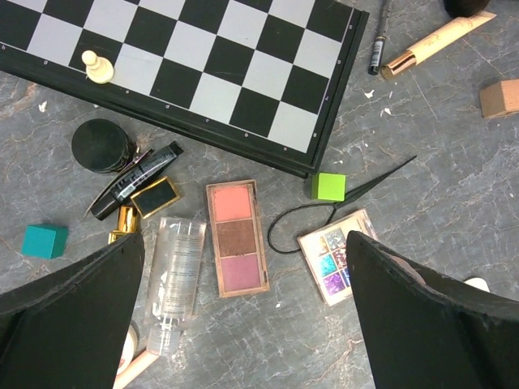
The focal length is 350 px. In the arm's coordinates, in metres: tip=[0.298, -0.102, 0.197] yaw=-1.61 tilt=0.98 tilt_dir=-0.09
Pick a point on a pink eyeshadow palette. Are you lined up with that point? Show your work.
Pink eyeshadow palette: at (233, 208)
Spot straight below the gripper: (230, 233)
Gap right in the image ≈ 0.003 m
Gap up in the image ≈ 0.023 m
Image right, in the arm's axes = (cos(yaw), sin(yaw)) = (cos(-1.61), sin(-1.61)) = (-0.039, -0.999)
Image up, in the arm's axes = (-sin(yaw), cos(yaw)) = (0.999, -0.039)
Move = gap right · image right + gap up · image up = 0.003 · (-0.039, -0.999) + 0.023 · (0.999, -0.039) = (0.023, -0.004) m
New position = tip + move = (0.298, -0.102) + (0.023, -0.004) = (0.321, -0.106) m
Length of the move = √(0.023² + (-0.004)²) = 0.023 m
Lined up (within 0.02 m)? 0.023 ≥ 0.02, so no
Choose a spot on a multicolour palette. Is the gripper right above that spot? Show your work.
Multicolour palette: at (322, 245)
Spot straight below the gripper: (230, 233)
Gap right in the image ≈ 0.088 m
Gap up in the image ≈ -0.012 m
Image right, in the arm's axes = (cos(yaw), sin(yaw)) = (cos(-1.61), sin(-1.61)) = (-0.039, -0.999)
Image up, in the arm's axes = (-sin(yaw), cos(yaw)) = (0.999, -0.039)
Move = gap right · image right + gap up · image up = 0.088 · (-0.039, -0.999) + (-0.012) · (0.999, -0.039) = (-0.015, -0.087) m
New position = tip + move = (0.298, -0.102) + (-0.015, -0.087) = (0.283, -0.189) m
Length of the move = √((-0.015)² + (-0.087)²) = 0.088 m
Lined up (within 0.02 m)? 0.088 ≥ 0.02, so no
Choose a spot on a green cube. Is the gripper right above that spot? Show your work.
Green cube: at (45, 235)
Spot straight below the gripper: (230, 233)
Gap right in the image ≈ -0.157 m
Gap up in the image ≈ 0.000 m
Image right, in the arm's axes = (cos(yaw), sin(yaw)) = (cos(-1.61), sin(-1.61)) = (-0.039, -0.999)
Image up, in the arm's axes = (-sin(yaw), cos(yaw)) = (0.999, -0.039)
Move = gap right · image right + gap up · image up = -0.157 · (-0.039, -0.999) + 0.000 · (0.999, -0.039) = (0.006, 0.157) m
New position = tip + move = (0.298, -0.102) + (0.006, 0.157) = (0.304, 0.055) m
Length of the move = √(0.006² + 0.157²) = 0.157 m
Lined up (within 0.02 m)? 0.157 ≥ 0.02, so no
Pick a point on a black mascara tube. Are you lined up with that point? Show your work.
Black mascara tube: at (152, 165)
Spot straight below the gripper: (230, 233)
Gap right in the image ≈ -0.069 m
Gap up in the image ≈ 0.060 m
Image right, in the arm's axes = (cos(yaw), sin(yaw)) = (cos(-1.61), sin(-1.61)) = (-0.039, -0.999)
Image up, in the arm's axes = (-sin(yaw), cos(yaw)) = (0.999, -0.039)
Move = gap right · image right + gap up · image up = -0.069 · (-0.039, -0.999) + 0.060 · (0.999, -0.039) = (0.063, 0.067) m
New position = tip + move = (0.298, -0.102) + (0.063, 0.067) = (0.361, -0.035) m
Length of the move = √(0.063² + 0.067²) = 0.092 m
Lined up (within 0.02 m)? 0.092 ≥ 0.02, so no
